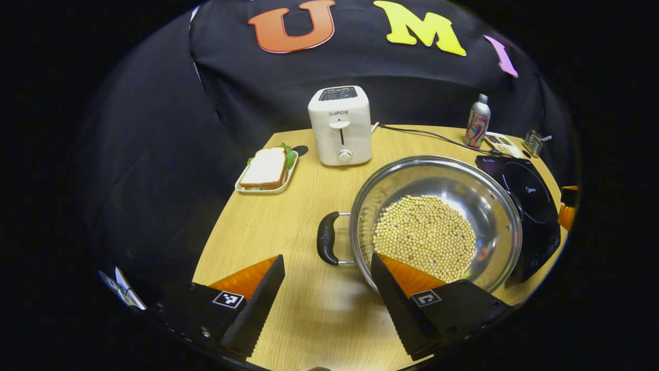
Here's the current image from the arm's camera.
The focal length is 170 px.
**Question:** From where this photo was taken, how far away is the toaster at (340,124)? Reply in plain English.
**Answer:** The toaster at (340,124) sits 11.2 inches from the camera.

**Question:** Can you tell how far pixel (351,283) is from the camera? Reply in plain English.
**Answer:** The z-distance from the camera to pixel (351,283) is 7.6 inches.

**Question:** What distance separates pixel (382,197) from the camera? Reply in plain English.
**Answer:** The range from the camera to pixel (382,197) is 10.2 inches.

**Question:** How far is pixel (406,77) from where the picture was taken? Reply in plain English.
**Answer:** The estimated depth of pixel (406,77) from the camera is 16.5 inches.

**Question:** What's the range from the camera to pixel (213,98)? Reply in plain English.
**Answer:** The scene depth at pixel (213,98) is 18.9 inches.

